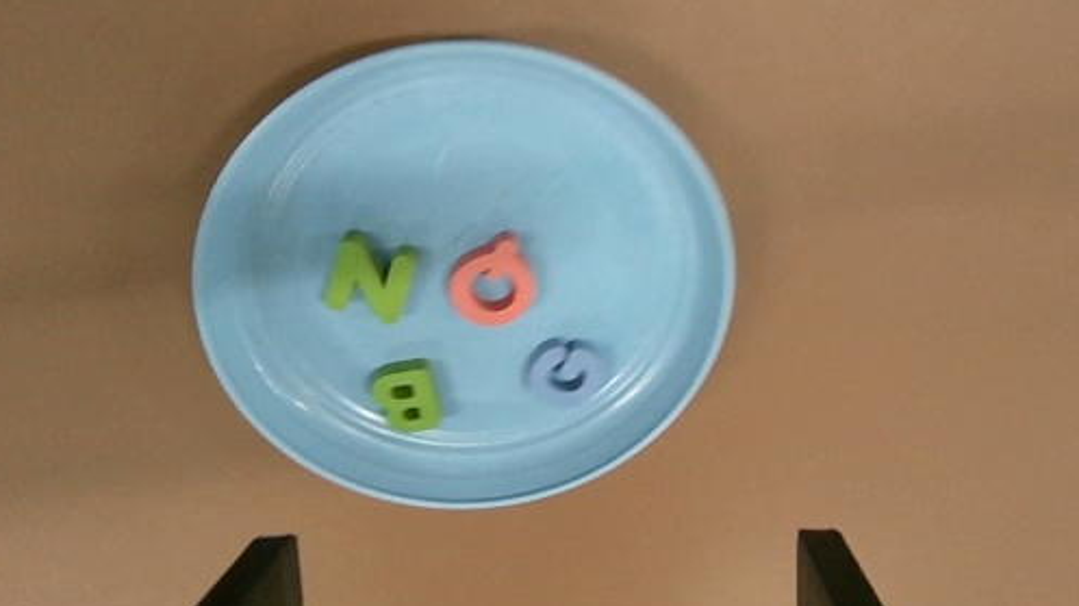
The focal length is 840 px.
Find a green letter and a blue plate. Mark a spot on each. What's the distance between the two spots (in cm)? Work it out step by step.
Green letter: at (354, 270), depth ≈ 31.5 cm
Blue plate: at (441, 148), depth ≈ 30.8 cm
Gap across the image ≈ 5.6 cm
Depth gap = 31.5 - 30.8 = 0.7 cm
Straight-line distance = sqrt(gap across the image^2 + depth gap^2) = sqrt(5.6^2 + 0.7^2) = 5.6 cm
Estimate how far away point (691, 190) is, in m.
0.314
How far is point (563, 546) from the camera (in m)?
0.406
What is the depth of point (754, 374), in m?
0.377
